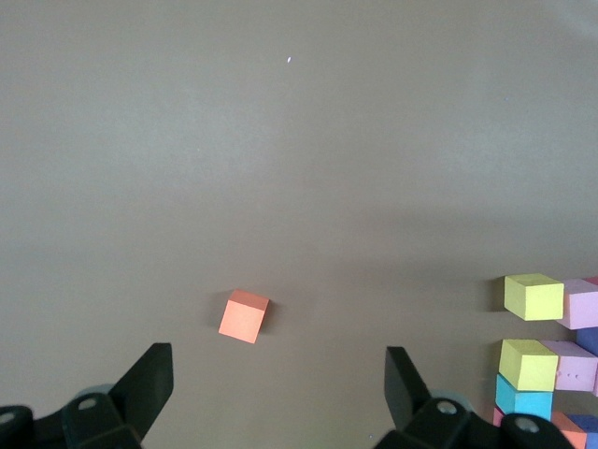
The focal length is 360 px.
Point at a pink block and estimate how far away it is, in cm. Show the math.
Location: (577, 365)
Edge pixels: (567, 389), (569, 341)
Size in the image = sqrt((569 - 567)^2 + (389 - 341)^2) = 48 px
Physical size: about 8.2 cm
Depth = focal length * physical size / size in the image = 360 * 8.2 / 48 = 61.5 cm
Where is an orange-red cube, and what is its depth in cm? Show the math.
Location: (246, 308)
Edge pixels: (236, 337), (250, 293)
Size in the image = sqrt((250 - 236)^2 + (337 - 293)^2) = 46 px
Physical size: about 7.7 cm
Depth = focal length * physical size / size in the image = 360 * 7.7 / 46 = 60.3 cm
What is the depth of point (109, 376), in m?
0.669
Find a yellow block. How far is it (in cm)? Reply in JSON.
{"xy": [534, 296], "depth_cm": 56.6}
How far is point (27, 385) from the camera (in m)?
0.675
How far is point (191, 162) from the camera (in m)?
0.605
